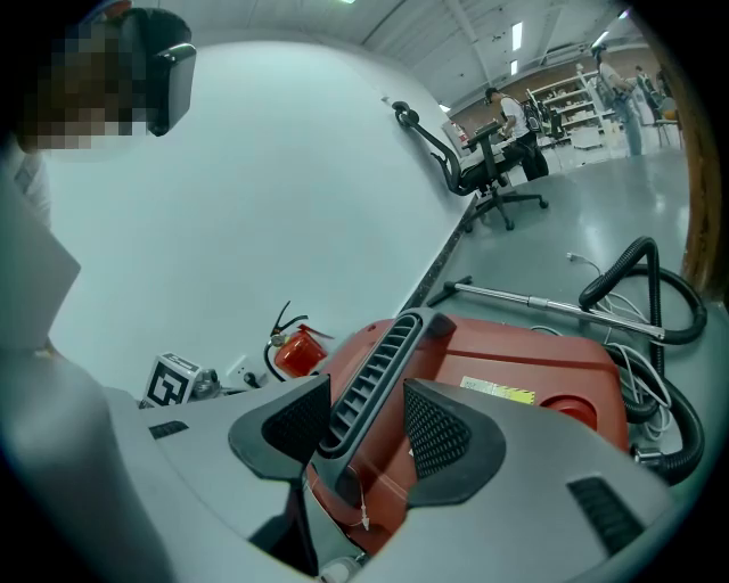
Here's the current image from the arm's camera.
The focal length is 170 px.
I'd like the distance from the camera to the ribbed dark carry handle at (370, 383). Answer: About 9.9 centimeters.
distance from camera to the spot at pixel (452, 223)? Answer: About 123.7 centimeters from the camera.
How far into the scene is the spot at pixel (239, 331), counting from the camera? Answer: It's 43.8 centimeters away.
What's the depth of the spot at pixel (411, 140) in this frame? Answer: Maybe 106.3 centimeters.
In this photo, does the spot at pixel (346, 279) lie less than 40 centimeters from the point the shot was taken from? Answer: no
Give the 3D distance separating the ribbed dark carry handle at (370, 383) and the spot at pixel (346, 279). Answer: Close to 57.9 centimeters.
